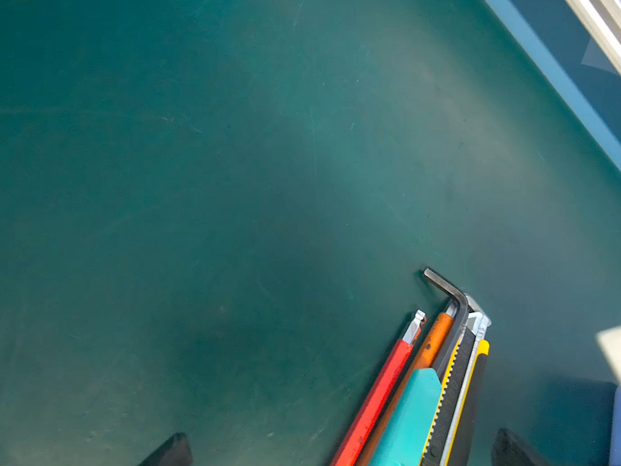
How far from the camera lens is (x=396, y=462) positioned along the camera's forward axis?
0.503ft

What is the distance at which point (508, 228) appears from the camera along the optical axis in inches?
10.73

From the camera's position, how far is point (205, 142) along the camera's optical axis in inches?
7.73

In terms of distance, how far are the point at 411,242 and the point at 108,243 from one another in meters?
0.192

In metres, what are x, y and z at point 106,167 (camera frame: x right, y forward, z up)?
(-0.106, 0.174, 0.031)

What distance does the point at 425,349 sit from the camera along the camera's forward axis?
196 mm

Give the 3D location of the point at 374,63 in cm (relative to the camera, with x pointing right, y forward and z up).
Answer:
(5.7, 26.9, 13.6)

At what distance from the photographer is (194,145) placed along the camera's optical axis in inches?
7.61

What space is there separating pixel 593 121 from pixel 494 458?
19.11 inches

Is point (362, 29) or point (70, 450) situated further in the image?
point (362, 29)

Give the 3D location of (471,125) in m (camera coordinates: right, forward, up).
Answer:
(0.161, 0.294, 0.099)

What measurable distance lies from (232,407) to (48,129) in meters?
0.162

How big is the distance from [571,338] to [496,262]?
0.113m

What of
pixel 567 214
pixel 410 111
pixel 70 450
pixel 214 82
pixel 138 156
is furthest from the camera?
pixel 567 214

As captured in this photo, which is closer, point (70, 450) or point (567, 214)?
point (70, 450)

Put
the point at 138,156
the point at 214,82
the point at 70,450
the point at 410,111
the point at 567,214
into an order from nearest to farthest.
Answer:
the point at 70,450
the point at 138,156
the point at 214,82
the point at 410,111
the point at 567,214

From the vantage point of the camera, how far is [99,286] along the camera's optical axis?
0.513ft

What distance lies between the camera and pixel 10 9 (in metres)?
0.183

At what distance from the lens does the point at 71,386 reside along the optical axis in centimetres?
14.1

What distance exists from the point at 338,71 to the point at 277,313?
0.607ft

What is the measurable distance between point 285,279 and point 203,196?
6.6 cm

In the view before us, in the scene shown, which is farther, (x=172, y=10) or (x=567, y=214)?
(x=567, y=214)

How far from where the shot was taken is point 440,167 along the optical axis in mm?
262
